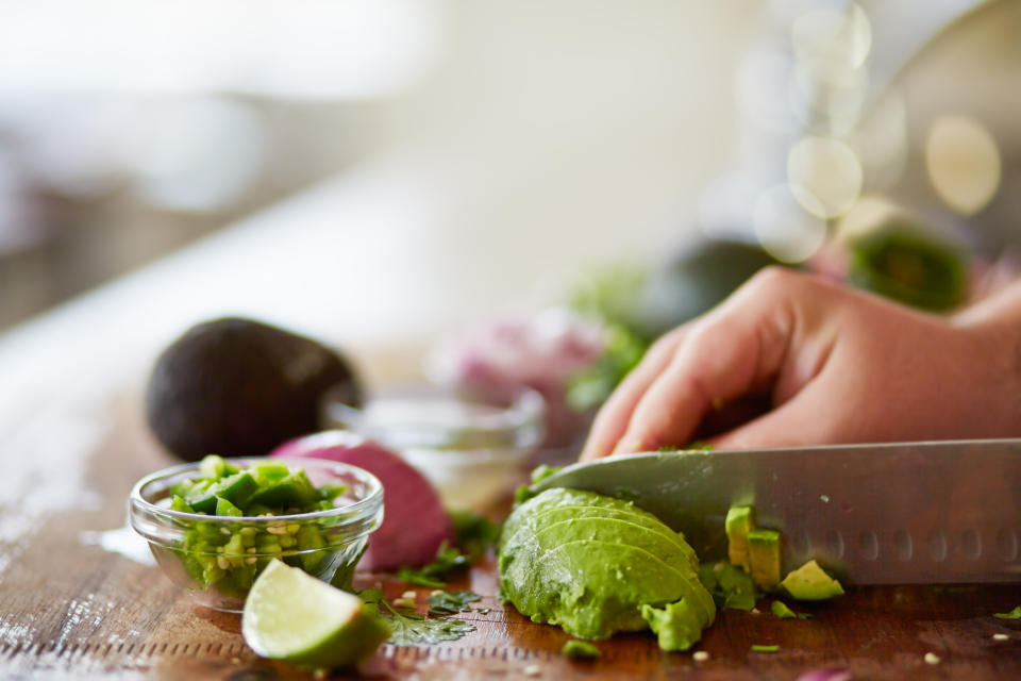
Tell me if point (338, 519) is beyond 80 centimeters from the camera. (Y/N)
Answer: N
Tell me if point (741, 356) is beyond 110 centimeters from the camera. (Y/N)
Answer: N
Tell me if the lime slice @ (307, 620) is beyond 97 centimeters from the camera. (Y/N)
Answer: N
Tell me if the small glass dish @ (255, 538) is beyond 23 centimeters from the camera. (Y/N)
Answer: Y
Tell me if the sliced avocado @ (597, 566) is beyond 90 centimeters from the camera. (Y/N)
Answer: N
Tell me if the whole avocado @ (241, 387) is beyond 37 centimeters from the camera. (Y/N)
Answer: Y
